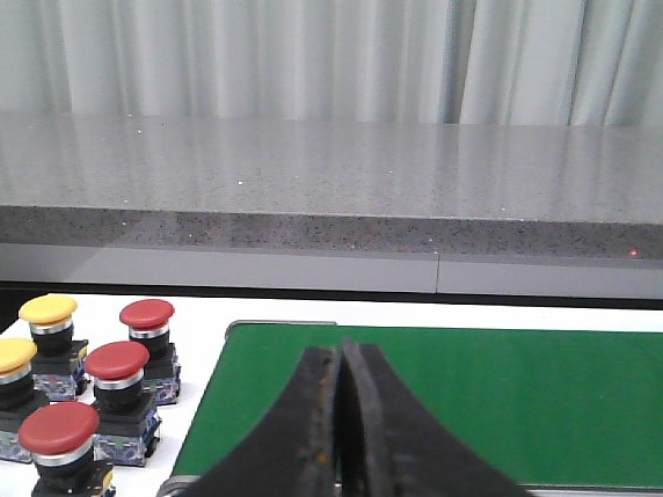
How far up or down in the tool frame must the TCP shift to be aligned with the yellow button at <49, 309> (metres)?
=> Down: 0.112 metres.
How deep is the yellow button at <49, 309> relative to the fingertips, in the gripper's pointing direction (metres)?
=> 0.282 metres.
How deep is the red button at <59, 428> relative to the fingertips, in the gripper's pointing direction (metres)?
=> 0.150 metres.
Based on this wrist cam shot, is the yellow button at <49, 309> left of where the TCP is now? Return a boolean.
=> True
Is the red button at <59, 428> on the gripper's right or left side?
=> Left.
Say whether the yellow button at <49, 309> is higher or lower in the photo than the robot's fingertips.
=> Higher.
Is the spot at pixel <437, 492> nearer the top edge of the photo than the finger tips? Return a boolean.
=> False.
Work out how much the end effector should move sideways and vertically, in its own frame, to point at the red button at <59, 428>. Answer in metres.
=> Left: 0.140 metres and down: 0.115 metres.
